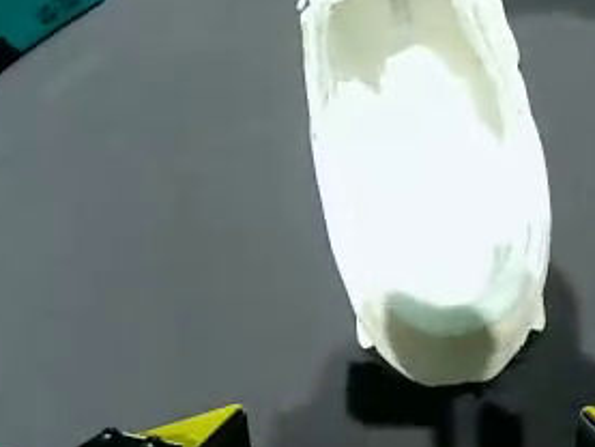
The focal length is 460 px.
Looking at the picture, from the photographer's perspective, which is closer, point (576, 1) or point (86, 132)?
point (576, 1)

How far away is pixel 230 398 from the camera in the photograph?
249 mm

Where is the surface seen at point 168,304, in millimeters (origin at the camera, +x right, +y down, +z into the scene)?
(-83, 48, 276)

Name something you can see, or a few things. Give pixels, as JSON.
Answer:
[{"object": "shoe", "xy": [417, 147]}]

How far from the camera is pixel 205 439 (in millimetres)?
92

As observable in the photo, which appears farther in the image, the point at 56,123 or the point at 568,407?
the point at 56,123

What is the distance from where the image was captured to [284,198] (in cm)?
26.4

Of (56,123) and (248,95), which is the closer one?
(248,95)

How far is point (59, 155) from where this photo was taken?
0.35 m

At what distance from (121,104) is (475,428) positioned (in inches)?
12.95

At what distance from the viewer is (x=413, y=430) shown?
21.1 cm

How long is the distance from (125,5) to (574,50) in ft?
1.22

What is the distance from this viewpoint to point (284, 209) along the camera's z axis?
26.2 cm

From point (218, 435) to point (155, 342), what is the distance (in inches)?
7.60

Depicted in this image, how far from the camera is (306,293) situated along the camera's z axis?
0.25 meters

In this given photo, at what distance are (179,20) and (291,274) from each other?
22.8 cm

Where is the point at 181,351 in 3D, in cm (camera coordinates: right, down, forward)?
(-7.4, 7.5, 26.6)

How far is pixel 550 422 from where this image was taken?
187 mm
